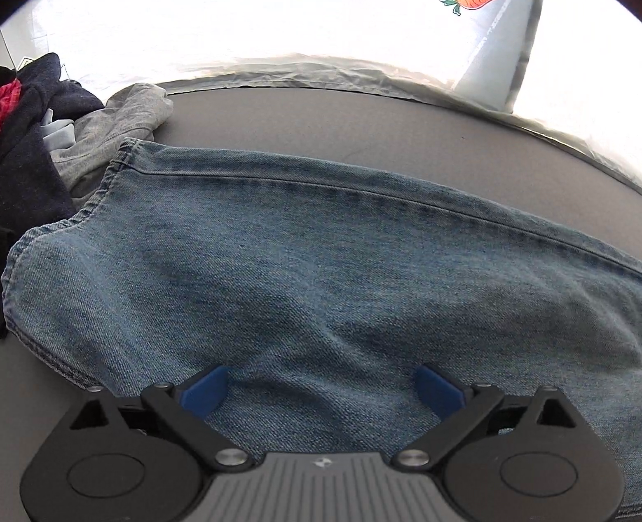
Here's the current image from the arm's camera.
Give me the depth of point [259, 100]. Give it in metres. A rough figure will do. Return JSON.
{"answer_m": 0.36}

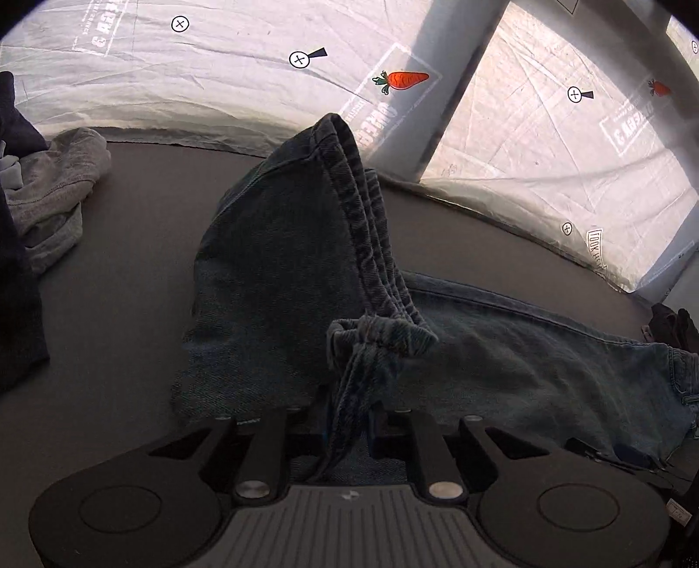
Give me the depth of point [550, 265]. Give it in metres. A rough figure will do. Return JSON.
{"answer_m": 0.53}

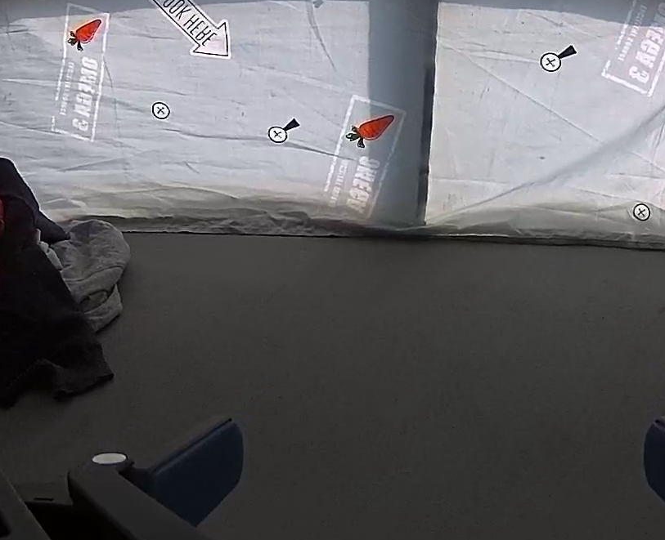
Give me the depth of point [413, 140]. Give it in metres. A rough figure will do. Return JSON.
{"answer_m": 0.87}

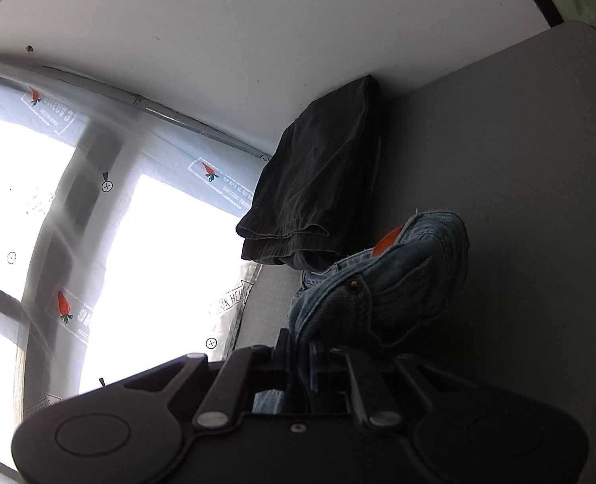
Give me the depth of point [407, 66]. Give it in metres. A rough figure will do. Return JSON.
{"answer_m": 0.37}

